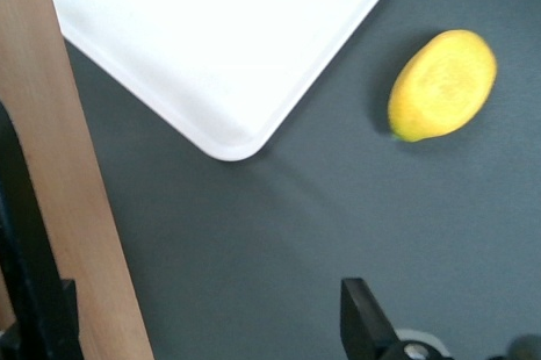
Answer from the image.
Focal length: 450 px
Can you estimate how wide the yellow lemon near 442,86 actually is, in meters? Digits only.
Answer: 0.058
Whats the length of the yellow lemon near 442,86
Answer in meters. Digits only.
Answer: 0.086
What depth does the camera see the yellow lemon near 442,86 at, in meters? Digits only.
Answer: 0.304
